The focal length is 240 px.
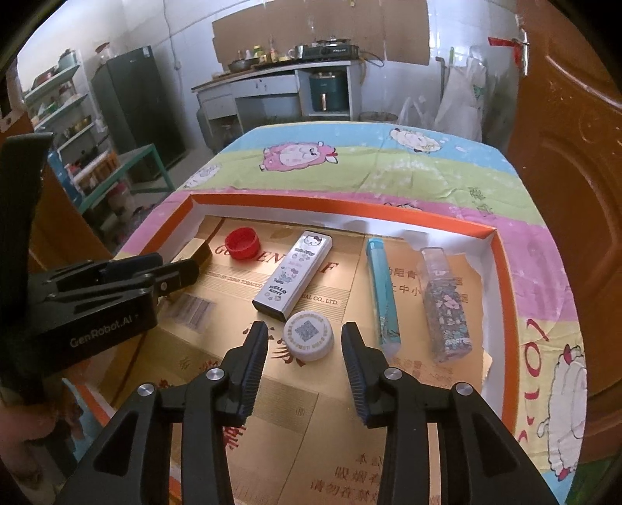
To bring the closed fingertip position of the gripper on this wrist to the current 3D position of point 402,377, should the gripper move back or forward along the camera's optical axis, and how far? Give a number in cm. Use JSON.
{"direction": "back", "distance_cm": 5.5}

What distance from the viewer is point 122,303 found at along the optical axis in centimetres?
8.1

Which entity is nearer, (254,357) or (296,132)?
(254,357)

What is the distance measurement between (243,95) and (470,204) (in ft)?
5.551

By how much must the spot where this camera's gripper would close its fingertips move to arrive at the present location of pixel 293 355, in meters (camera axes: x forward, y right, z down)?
(0.010, -0.009, 0.018)

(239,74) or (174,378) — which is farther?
(239,74)

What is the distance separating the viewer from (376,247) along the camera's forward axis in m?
0.164

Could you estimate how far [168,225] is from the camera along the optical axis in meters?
0.216

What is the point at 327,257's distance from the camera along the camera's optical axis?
0.191 m

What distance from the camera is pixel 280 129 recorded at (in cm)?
43.8

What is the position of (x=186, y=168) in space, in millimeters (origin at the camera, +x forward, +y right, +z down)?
(2045, -1207, -976)

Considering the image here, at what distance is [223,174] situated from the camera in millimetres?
329

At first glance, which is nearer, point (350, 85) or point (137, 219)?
point (350, 85)

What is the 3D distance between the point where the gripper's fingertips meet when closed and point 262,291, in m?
0.049

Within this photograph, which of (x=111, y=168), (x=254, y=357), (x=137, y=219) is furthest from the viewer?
(x=137, y=219)

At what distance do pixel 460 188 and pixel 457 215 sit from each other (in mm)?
59

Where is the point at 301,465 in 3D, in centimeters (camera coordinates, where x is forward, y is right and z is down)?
(10.0, -0.3, 11.1)

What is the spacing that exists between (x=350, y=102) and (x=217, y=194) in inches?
54.39

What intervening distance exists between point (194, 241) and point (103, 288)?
0.383ft

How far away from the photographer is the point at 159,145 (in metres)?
1.965

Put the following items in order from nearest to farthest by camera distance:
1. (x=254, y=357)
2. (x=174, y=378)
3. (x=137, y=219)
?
(x=254, y=357) < (x=174, y=378) < (x=137, y=219)

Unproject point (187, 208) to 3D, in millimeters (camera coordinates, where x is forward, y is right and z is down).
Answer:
(235, -131, -63)

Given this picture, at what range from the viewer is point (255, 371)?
3.53 inches

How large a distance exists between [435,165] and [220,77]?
5.847 feet

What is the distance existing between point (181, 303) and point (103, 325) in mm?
109

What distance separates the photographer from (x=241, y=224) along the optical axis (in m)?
0.235

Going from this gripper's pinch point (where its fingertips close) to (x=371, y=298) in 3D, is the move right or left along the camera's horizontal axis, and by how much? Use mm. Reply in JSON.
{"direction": "right", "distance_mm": 44}
